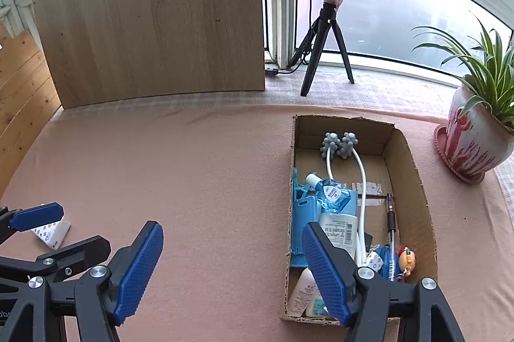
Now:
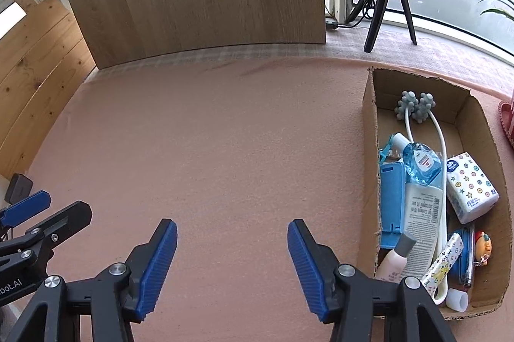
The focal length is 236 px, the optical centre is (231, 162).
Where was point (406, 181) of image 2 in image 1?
[320, 211]
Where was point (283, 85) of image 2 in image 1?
[222, 132]
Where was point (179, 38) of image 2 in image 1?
[135, 85]
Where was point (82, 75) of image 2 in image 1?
[48, 114]
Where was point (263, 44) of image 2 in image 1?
[209, 92]
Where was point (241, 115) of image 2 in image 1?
[185, 160]
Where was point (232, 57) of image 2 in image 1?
[181, 105]
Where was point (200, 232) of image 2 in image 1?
hidden
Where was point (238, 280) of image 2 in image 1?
[183, 297]
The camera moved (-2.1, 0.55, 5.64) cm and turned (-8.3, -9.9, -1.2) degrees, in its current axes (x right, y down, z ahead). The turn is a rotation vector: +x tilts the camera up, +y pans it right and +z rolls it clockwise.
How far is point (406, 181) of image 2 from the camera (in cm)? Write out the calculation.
Same point in image 1: (320, 211)
Lens distortion: too large to triangulate
Depth by eye ≈ 16.7 cm
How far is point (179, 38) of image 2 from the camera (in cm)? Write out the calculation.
Same point in image 1: (135, 85)
Lens distortion: too large to triangulate
Depth by eye ≈ 42.5 cm
